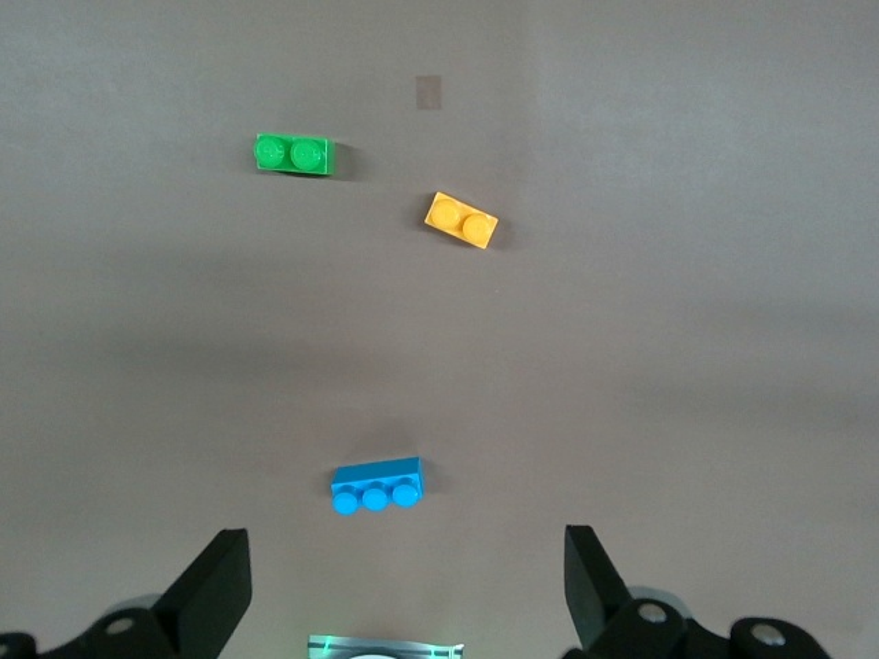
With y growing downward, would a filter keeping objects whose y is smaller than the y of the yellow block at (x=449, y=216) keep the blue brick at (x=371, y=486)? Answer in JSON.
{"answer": "no"}
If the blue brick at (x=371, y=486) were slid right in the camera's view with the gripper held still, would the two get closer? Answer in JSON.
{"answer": "yes"}
